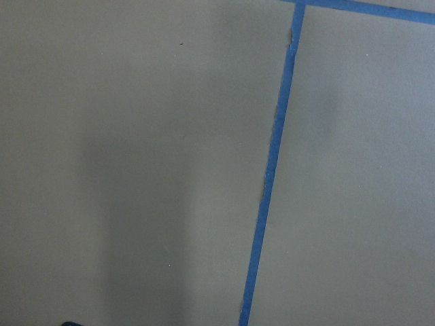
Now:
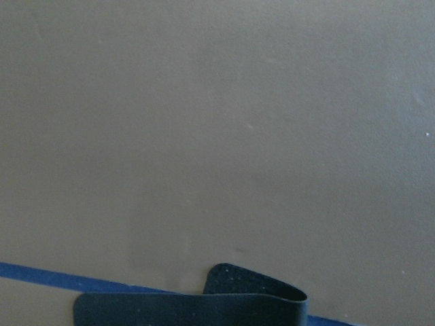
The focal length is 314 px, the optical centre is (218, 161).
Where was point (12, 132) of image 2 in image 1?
out of view
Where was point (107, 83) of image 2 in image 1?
[1, 217]
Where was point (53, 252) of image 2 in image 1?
out of view
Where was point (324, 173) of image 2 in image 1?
[121, 277]
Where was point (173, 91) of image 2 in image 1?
[41, 226]
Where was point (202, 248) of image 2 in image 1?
[56, 311]
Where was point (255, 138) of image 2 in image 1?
[86, 256]
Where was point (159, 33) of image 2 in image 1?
[33, 192]
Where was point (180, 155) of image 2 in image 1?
[44, 262]
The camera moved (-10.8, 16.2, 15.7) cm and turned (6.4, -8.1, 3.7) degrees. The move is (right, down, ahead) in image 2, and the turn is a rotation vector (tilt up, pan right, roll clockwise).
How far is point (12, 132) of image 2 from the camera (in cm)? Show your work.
In image 1: out of view, so can't triangulate
Depth ≈ 21.2 cm
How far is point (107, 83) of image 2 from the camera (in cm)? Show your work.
In image 1: (1, 217)
Lens distortion: small
Without the rotation = (1, 217) rotated by (-6.4, 8.1, -3.7) degrees = (61, 260)
Disparity in y = 260 - 83 = 177 px
Pixels from centre = 260 - 161 = 99 px
Depth = (focal length · move down - pixels from centre · move ahead) / disparity = (314 · 16.2 - 99 · 15.7) / 177 = (5086.8 - 1554.3) / 177 = 3532.5 / 177 = 20.0 cm
